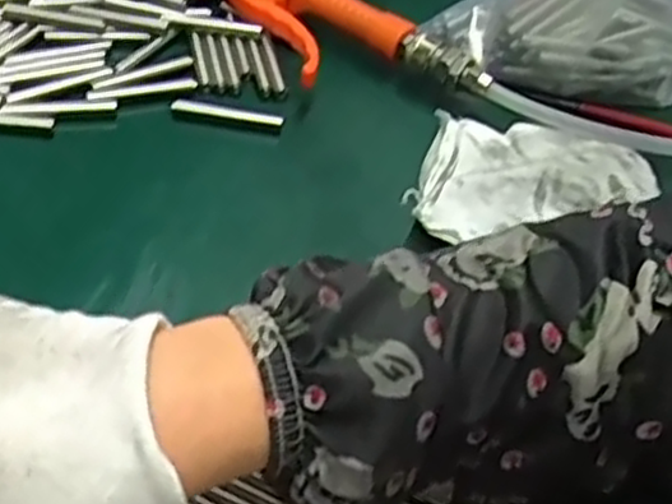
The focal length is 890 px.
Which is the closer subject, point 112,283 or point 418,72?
point 112,283

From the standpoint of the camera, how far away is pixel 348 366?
241mm

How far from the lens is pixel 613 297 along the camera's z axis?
0.869ft

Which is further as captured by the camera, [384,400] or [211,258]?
[211,258]

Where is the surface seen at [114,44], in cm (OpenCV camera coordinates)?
(-12.5, -11.7, 49.0)

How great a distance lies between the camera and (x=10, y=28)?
486 millimetres

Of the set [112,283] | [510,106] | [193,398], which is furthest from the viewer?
[510,106]

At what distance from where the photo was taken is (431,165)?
45.0cm

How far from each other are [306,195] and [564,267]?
0.624ft

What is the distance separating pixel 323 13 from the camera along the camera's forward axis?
0.510m

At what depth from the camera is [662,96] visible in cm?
51.4

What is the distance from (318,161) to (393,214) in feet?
0.200

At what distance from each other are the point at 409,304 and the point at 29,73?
0.298 meters

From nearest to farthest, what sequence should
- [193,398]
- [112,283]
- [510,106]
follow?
[193,398] < [112,283] < [510,106]

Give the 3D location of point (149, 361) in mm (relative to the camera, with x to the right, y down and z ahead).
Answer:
(-51, 30, 244)

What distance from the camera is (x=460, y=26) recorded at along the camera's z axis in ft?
1.720

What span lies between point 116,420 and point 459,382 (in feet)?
0.312

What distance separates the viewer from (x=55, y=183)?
42.2cm

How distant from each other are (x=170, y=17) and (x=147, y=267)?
17.7cm

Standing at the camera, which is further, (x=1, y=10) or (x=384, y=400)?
(x=1, y=10)

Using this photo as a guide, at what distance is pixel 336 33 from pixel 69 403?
1.075 feet

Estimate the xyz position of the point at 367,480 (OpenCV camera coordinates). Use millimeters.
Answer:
(9, 62, 247)

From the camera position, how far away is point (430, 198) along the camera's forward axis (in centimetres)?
41.1
